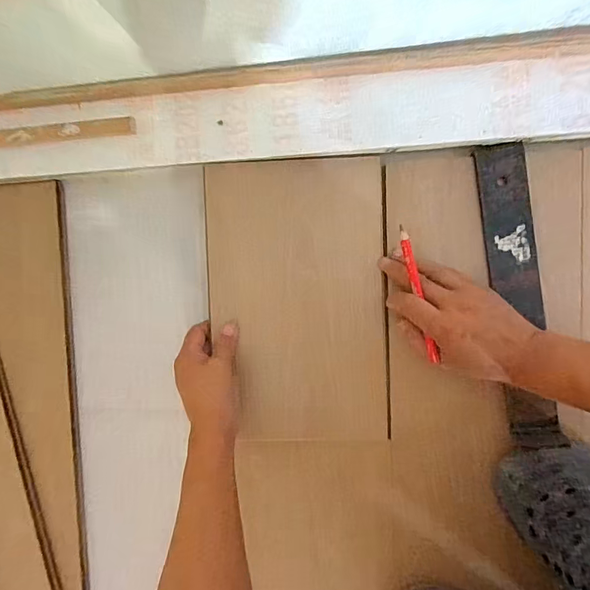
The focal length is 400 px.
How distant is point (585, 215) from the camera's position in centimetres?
42.0

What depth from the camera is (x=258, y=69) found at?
1.420ft

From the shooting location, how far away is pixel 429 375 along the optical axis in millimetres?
460

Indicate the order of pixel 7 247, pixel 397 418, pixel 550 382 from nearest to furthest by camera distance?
pixel 550 382, pixel 397 418, pixel 7 247

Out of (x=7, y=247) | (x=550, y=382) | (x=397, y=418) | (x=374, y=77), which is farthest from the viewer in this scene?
(x=7, y=247)

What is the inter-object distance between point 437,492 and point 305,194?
381mm

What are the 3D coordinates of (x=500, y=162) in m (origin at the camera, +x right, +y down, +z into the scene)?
(0.221, -0.142, 0.424)

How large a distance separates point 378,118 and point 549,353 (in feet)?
0.952

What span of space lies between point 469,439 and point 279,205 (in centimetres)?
35.2

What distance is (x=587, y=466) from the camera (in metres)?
0.397

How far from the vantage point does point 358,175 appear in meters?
0.452

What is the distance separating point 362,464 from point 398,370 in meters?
0.121

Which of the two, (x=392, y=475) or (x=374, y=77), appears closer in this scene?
(x=374, y=77)

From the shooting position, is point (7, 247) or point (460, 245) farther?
point (7, 247)

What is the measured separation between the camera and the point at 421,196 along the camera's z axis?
44.7 cm

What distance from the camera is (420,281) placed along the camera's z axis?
0.410 m

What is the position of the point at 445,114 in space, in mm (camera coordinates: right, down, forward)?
(157, -189, 413)

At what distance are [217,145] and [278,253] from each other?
0.141m

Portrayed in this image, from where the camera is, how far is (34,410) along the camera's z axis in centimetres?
54.0

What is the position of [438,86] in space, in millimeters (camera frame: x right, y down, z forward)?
(149, -216, 409)

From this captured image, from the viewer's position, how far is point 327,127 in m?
0.439

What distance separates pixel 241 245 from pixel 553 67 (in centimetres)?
36.9
